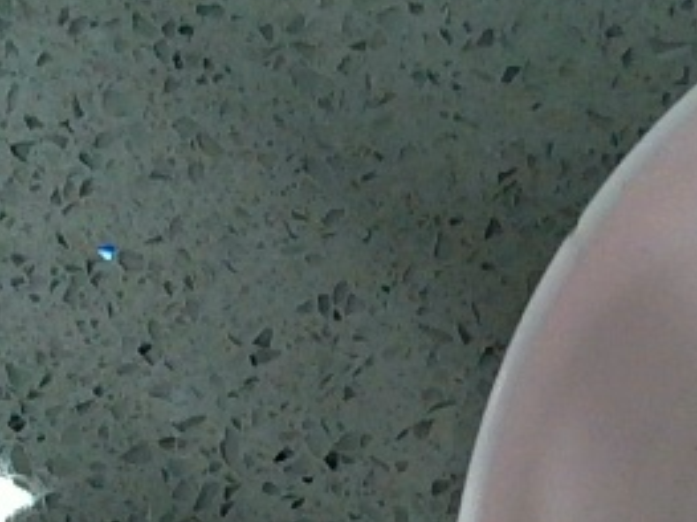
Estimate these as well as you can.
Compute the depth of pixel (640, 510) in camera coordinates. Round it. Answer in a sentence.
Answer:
The distance from the camera to pixel (640, 510) is 0.13m.
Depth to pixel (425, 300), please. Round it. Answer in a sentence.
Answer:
From where the picture was taken, pixel (425, 300) is about 0.13m away.
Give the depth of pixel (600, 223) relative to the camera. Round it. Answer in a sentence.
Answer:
The camera depth at pixel (600, 223) is 0.08m.
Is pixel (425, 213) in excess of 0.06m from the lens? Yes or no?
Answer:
yes
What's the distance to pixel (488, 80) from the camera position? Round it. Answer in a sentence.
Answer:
Pixel (488, 80) is at a depth of 0.13m.
